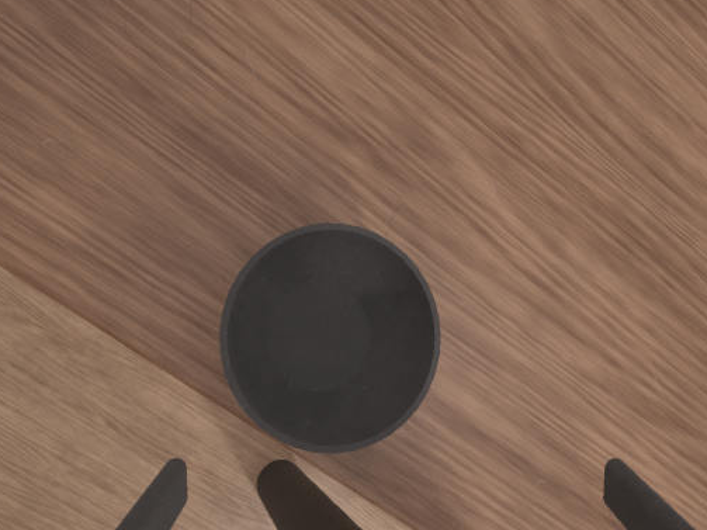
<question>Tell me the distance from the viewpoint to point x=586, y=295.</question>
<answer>32.3 centimetres</answer>
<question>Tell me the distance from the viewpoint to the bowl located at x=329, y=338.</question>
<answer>27.0 centimetres</answer>
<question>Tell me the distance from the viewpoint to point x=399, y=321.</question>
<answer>27.1 centimetres</answer>
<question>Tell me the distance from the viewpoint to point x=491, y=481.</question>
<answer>28.8 centimetres</answer>
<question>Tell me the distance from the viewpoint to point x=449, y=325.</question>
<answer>29.4 centimetres</answer>
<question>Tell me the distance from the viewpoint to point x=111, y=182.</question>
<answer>25.6 centimetres</answer>
